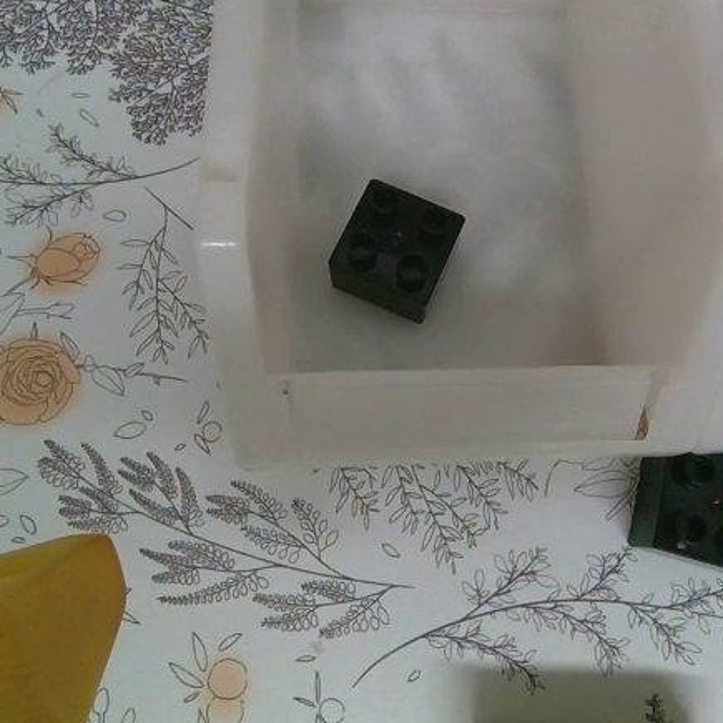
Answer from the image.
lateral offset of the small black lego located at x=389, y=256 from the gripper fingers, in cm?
1.4 centimeters left

